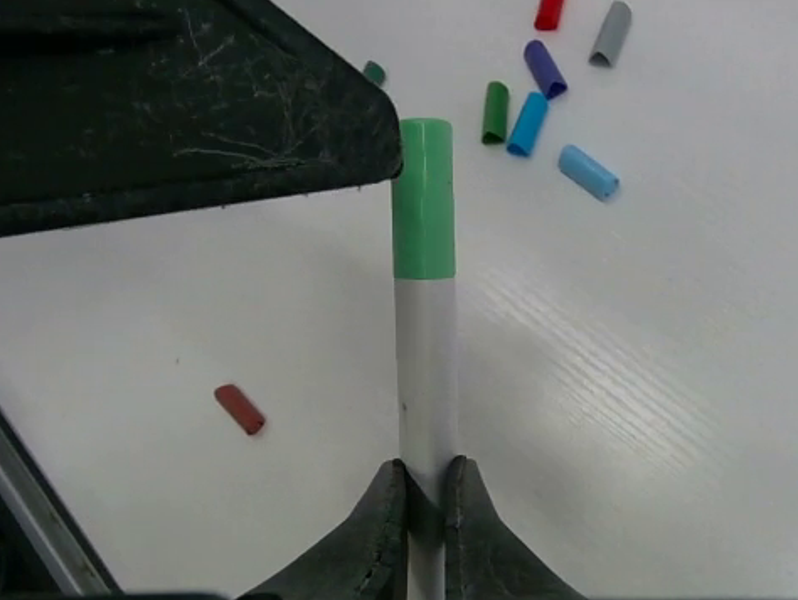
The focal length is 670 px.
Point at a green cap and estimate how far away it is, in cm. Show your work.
Location: (425, 250)
Opposite edges: (420, 118), (424, 278)
Size in pixels = √((424 - 420)² + (278 - 118)²) = 160 px
Physical size ≈ 3.0 cm
Depth = focal length · physical size / size in pixels = 670 · 3.0 / 160 = 12.6 cm
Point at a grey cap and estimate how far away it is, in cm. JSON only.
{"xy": [615, 27], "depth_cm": 32.7}
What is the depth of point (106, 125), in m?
0.088
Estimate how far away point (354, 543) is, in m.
0.097
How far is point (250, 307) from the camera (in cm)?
36.8
